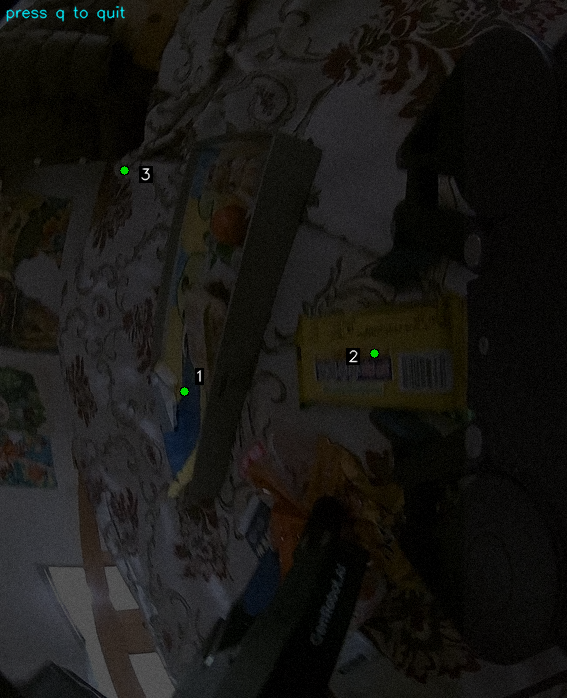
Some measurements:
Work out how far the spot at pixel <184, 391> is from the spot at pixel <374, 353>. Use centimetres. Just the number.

34.5

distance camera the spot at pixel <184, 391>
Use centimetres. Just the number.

42.2

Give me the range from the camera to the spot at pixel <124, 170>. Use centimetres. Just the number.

64.2

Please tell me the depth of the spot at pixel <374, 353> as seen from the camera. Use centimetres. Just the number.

14.3

